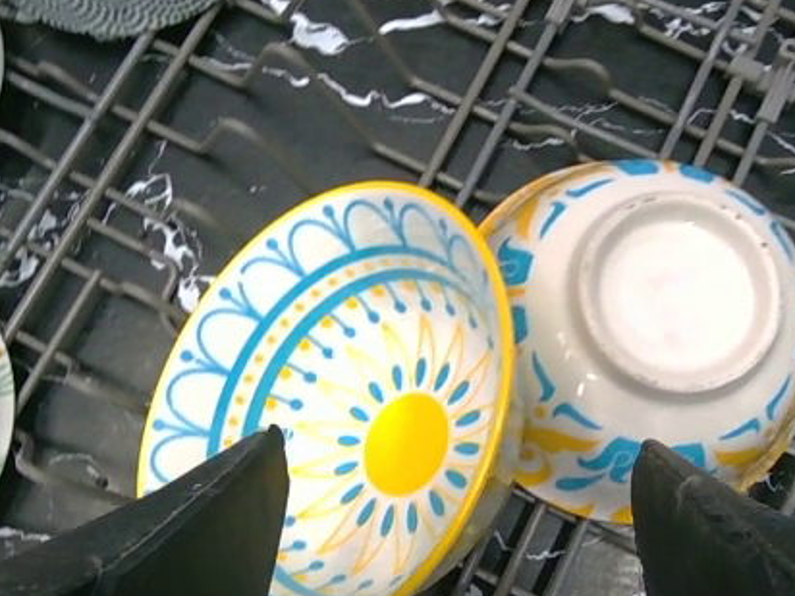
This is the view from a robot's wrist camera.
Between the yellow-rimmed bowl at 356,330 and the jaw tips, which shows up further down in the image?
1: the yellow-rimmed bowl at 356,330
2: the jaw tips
2

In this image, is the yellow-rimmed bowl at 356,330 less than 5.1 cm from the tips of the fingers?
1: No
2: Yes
1

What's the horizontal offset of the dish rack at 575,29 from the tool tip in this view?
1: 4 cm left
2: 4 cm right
2

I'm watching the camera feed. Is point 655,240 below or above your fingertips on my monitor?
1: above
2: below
1

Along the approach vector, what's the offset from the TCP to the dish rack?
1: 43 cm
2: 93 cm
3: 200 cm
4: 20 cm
4

